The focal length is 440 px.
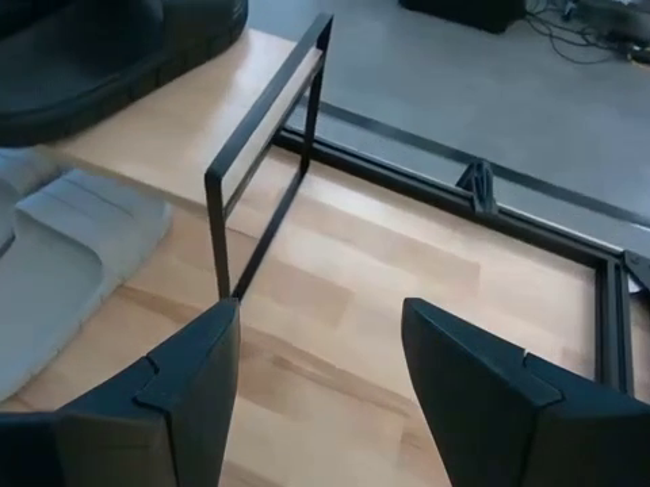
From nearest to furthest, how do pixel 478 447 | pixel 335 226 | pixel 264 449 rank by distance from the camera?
pixel 478 447, pixel 264 449, pixel 335 226

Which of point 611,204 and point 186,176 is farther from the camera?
point 611,204

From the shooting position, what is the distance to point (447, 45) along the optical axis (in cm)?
245.1

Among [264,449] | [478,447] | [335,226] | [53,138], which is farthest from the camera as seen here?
[335,226]

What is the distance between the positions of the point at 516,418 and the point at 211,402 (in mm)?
48

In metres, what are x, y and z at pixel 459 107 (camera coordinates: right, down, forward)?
(0.636, -0.649, 2.148)

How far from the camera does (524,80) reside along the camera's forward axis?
2371 millimetres

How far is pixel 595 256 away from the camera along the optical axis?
48.5 centimetres

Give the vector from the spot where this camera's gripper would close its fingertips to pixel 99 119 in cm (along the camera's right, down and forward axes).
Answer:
(-15.5, -10.3, 17.6)

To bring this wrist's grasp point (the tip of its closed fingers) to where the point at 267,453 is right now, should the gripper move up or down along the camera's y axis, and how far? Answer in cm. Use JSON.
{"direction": "down", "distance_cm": 14.1}

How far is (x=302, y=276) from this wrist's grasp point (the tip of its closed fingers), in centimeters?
31.7

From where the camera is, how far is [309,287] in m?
0.419

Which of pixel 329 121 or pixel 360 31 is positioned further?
pixel 360 31

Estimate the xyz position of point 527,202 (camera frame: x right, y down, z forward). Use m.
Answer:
(0.821, -0.169, 1.859)

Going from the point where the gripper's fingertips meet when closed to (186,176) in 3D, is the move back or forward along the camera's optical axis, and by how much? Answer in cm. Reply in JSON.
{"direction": "forward", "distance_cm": 16.9}

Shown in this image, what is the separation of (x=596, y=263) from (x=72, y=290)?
517 mm

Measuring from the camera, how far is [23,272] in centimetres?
34.6

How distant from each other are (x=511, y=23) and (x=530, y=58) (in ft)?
0.908

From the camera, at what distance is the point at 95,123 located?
29.0 cm

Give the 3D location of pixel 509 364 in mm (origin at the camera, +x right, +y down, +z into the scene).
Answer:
(30, 20, 74)

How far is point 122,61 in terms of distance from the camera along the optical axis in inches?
11.42

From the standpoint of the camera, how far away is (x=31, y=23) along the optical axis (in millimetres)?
303

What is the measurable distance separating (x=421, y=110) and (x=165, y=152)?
1.962 metres

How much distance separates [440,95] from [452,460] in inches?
89.87

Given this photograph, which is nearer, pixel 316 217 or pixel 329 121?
pixel 316 217

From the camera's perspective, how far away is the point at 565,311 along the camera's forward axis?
0.457 m

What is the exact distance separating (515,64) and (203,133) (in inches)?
101.47
